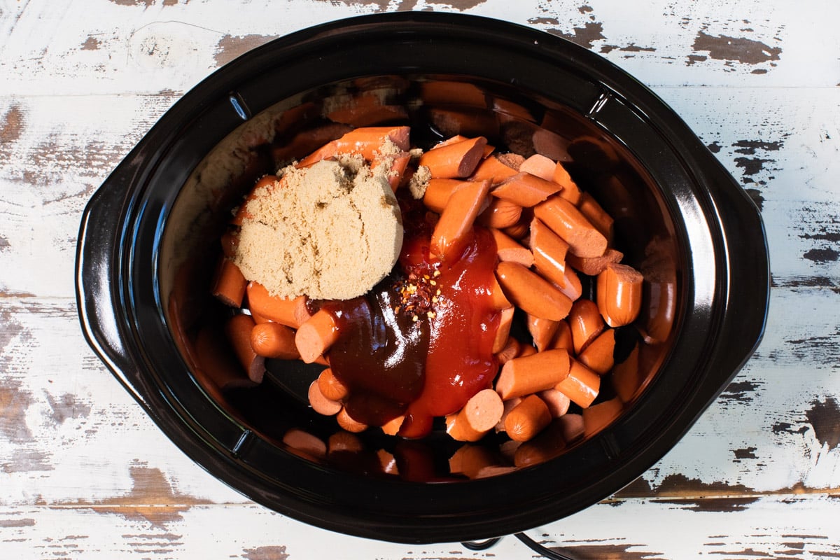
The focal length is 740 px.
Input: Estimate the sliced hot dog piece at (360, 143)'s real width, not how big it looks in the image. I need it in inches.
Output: Maybe 0.7 in.
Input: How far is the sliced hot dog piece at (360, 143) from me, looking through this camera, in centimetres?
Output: It's roughly 43.5 cm from the lens.
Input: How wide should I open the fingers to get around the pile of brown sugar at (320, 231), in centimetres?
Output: It's about 9.7 cm across.
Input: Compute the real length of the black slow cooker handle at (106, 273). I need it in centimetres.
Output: About 12.1 cm.
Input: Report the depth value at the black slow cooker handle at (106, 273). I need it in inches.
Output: About 15.2 in from the camera.
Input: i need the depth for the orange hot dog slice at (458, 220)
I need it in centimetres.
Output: It's 41.6 cm away.
